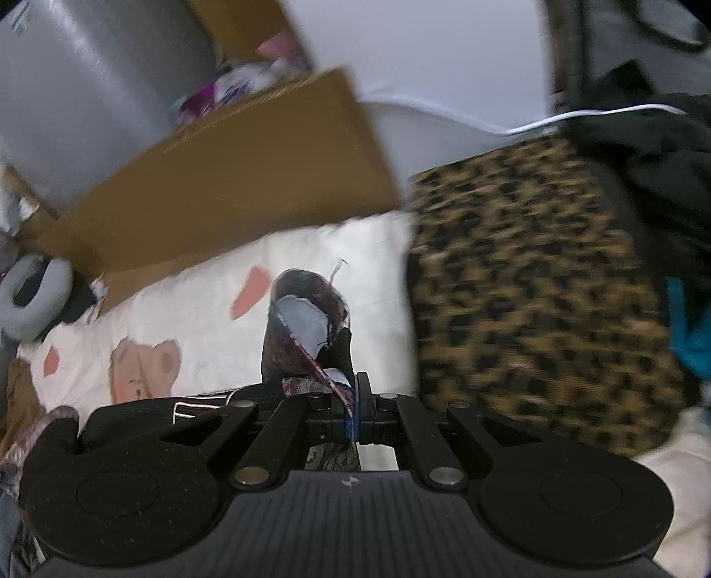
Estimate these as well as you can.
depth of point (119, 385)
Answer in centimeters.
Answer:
Depth: 43.6 centimeters.
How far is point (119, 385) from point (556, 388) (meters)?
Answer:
About 0.584 meters.
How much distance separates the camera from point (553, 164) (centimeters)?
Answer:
Estimated at 26.0 centimeters.
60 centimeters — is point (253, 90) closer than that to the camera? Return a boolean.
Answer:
true
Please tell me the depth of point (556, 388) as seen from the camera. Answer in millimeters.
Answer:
The depth is 180 millimeters.
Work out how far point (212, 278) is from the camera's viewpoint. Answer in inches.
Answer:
Point (212, 278) sits about 18.8 inches away.
